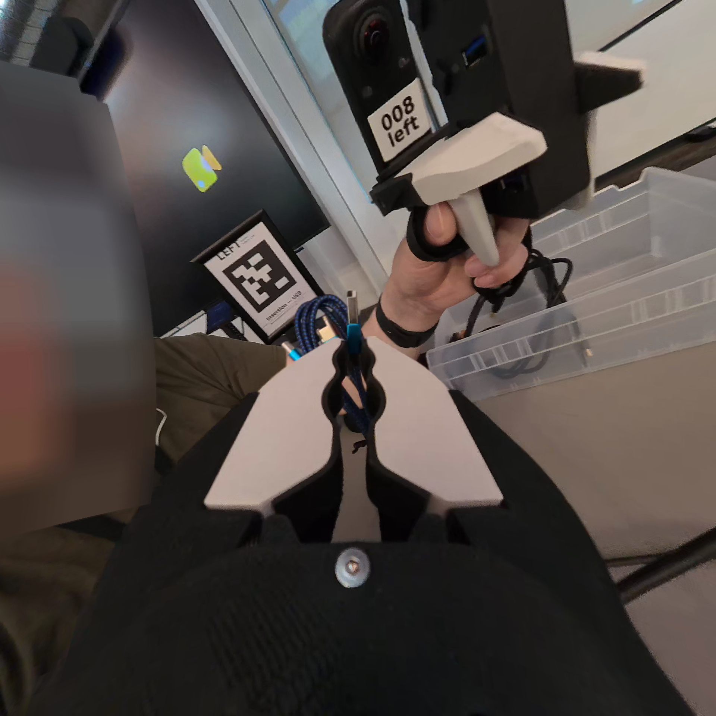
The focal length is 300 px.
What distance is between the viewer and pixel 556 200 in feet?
0.374

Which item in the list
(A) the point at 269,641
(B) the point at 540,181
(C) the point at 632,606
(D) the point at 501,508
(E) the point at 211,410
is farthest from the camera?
(E) the point at 211,410

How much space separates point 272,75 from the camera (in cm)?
221.2

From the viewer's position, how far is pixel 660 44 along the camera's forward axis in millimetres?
1804

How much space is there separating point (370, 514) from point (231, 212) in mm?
1495

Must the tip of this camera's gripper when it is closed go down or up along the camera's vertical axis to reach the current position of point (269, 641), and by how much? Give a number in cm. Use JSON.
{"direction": "down", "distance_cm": 4.7}

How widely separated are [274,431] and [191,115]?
1.616 metres

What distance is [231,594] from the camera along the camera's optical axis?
0.047m

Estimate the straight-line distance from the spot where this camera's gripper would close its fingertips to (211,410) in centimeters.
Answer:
35.4

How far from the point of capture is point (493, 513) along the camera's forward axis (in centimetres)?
6.2

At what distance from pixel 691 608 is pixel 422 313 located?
0.245 m

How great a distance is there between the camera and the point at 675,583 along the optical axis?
181 millimetres

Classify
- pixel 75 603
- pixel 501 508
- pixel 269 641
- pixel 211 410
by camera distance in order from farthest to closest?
pixel 211 410 > pixel 75 603 > pixel 501 508 > pixel 269 641

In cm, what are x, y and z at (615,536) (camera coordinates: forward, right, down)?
(21.1, 18.1, 12.6)

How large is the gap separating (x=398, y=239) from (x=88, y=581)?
287.1cm

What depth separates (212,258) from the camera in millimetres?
813

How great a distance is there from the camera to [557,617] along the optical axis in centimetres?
4.5

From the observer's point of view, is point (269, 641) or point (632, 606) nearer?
point (269, 641)

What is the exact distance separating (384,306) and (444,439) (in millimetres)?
224

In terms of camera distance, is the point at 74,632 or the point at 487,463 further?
the point at 74,632

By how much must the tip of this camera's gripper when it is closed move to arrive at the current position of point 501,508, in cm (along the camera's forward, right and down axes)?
(-8.2, 3.1, 3.9)

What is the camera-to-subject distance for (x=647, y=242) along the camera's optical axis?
38.8cm

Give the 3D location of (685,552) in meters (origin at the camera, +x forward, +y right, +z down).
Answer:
(0.156, 0.170, 0.101)

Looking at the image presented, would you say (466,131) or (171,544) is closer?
(171,544)

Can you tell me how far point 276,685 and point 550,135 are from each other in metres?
0.155

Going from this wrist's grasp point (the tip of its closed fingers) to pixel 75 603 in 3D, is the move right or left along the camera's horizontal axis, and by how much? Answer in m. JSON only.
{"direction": "left", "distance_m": 0.243}

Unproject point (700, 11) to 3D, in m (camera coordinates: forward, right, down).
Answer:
(1.705, 1.947, -1.970)
